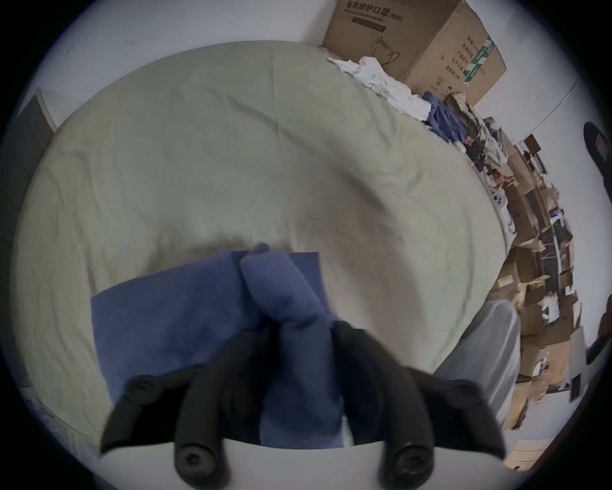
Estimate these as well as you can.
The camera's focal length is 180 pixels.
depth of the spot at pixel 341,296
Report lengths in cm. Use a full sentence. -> The spot at pixel 341,296 is at a depth of 16.9 cm.
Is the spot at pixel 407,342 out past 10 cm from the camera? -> Yes
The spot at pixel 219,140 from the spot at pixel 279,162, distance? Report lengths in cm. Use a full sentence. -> As the crow flies, the spot at pixel 219,140 to the spot at pixel 279,162 is 8.8 cm.
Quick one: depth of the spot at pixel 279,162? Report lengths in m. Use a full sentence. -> The spot at pixel 279,162 appears at a camera distance of 0.198 m.
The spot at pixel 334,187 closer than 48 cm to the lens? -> Yes
